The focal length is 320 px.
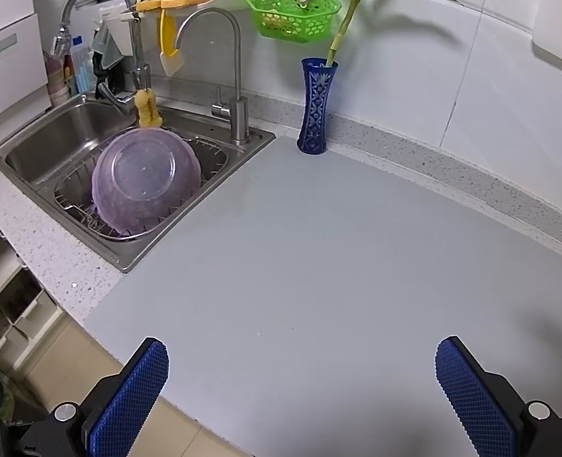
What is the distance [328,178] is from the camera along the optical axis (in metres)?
0.549

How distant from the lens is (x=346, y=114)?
0.590 metres

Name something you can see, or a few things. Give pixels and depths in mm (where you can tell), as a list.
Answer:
- green basket (294, 13)
- steel sink (53, 143): 809 mm
- upturned purple bowl (145, 180): 486 mm
- blue vase (316, 107): 533 mm

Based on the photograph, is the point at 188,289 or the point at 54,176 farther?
the point at 54,176

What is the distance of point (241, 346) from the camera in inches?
13.13

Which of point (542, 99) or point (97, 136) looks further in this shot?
point (97, 136)

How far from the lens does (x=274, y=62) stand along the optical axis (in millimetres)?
594

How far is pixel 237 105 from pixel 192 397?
0.483 metres

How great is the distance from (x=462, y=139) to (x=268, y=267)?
0.404m

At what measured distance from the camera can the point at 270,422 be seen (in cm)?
27.6

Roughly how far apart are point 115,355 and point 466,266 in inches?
19.11

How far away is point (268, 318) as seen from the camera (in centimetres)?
36.0

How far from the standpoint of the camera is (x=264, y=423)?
0.902ft

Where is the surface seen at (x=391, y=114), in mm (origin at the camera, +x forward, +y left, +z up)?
(542, -198, 211)

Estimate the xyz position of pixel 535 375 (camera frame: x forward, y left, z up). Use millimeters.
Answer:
(290, -331, -187)

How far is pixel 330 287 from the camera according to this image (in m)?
0.392

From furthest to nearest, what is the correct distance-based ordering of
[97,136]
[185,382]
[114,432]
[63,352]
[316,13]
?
[63,352] > [97,136] > [316,13] > [185,382] > [114,432]

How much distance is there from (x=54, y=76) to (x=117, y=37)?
41.0cm
